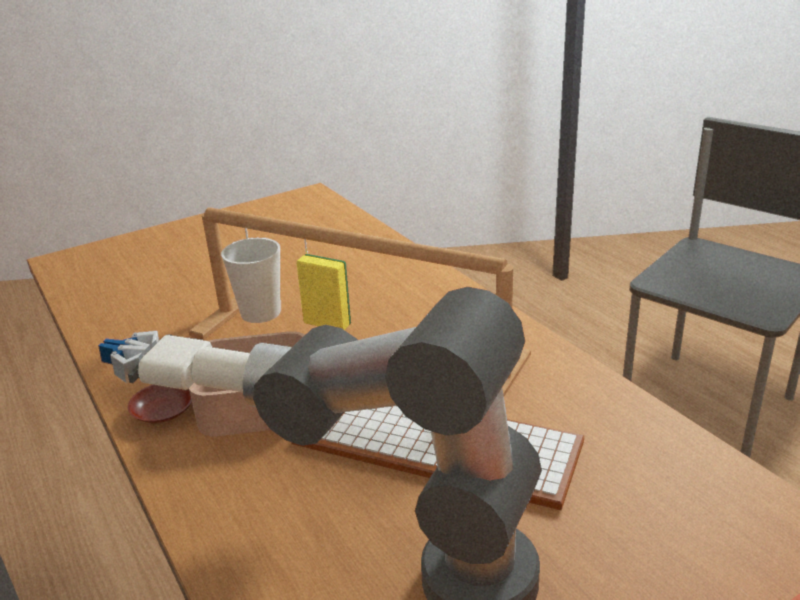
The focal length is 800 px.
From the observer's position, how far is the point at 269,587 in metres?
0.852

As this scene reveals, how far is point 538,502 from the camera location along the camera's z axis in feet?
3.059

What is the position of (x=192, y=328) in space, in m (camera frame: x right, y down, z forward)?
(-0.339, 0.047, 1.303)

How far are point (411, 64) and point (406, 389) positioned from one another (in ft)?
8.910

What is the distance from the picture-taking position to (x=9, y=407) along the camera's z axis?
2.714 meters

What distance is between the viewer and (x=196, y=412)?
1068 mm

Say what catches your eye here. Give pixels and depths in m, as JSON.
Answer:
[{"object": "sponge", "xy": [324, 291], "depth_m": 1.193}, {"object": "bowl", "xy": [159, 403], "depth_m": 1.141}]

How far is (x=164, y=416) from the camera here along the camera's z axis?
111.4cm

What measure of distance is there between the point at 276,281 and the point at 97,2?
7.548 feet

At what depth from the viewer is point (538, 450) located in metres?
0.998

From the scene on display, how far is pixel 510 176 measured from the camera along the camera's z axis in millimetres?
3472

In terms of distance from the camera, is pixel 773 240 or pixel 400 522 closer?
pixel 400 522

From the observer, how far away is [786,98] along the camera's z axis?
338.5 cm

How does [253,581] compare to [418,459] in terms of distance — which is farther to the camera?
[418,459]

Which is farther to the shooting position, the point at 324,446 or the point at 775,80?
the point at 775,80

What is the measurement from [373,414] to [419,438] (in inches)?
3.31

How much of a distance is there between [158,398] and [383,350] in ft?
1.747

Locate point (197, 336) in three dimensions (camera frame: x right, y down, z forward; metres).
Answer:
(-0.328, 0.059, 1.294)
